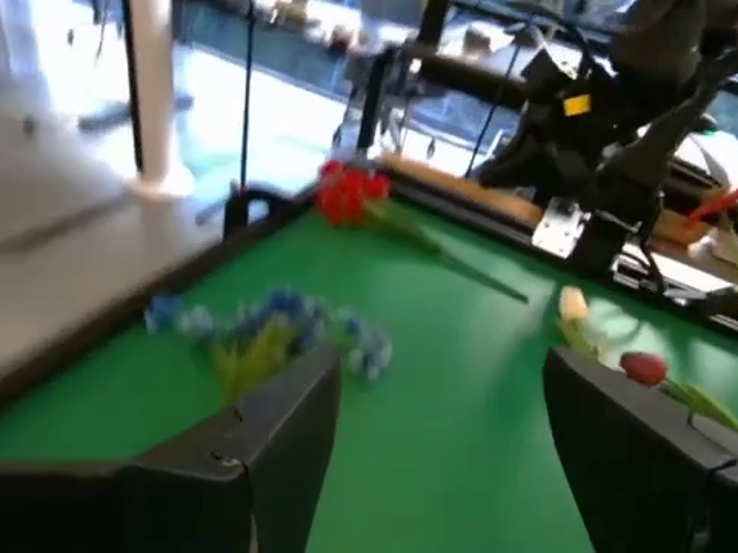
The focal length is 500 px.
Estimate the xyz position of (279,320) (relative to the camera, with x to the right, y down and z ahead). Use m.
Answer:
(-0.074, 0.036, 0.418)

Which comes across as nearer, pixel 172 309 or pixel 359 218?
pixel 172 309

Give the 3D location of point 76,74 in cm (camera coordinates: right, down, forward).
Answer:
(-179.7, -124.3, 315.1)

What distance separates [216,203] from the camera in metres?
2.335

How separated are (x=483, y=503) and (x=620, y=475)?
0.326 m

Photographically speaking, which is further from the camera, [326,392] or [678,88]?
[678,88]

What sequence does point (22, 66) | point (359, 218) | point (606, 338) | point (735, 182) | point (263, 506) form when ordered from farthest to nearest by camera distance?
1. point (22, 66)
2. point (735, 182)
3. point (359, 218)
4. point (606, 338)
5. point (263, 506)

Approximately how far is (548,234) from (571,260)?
0.207ft

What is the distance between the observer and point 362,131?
2.418m

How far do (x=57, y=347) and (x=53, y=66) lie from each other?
11.599 ft

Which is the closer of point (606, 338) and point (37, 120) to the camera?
point (606, 338)

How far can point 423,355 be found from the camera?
0.481 m

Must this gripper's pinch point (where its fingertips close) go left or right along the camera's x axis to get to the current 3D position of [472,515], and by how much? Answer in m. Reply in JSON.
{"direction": "right", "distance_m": 0.059}

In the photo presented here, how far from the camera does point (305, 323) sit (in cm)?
42.7

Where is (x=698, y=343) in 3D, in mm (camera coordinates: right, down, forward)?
(411, 83, 592)

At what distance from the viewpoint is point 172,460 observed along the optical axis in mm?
60

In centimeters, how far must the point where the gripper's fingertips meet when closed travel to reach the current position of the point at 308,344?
33.4

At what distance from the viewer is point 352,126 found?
10.476 feet

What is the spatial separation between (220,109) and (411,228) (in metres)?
2.919

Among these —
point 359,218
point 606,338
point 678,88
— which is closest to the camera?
point 678,88

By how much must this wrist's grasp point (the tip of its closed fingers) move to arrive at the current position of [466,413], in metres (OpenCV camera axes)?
(0.070, 0.101, 0.323)

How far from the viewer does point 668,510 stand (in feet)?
0.206

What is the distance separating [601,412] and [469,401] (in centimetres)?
38.1

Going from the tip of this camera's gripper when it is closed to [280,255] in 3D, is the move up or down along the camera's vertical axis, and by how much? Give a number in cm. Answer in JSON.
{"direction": "up", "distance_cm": 4.3}

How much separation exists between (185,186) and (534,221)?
198.9 centimetres

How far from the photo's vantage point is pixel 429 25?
0.992 meters

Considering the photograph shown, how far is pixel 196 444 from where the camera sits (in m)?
0.063
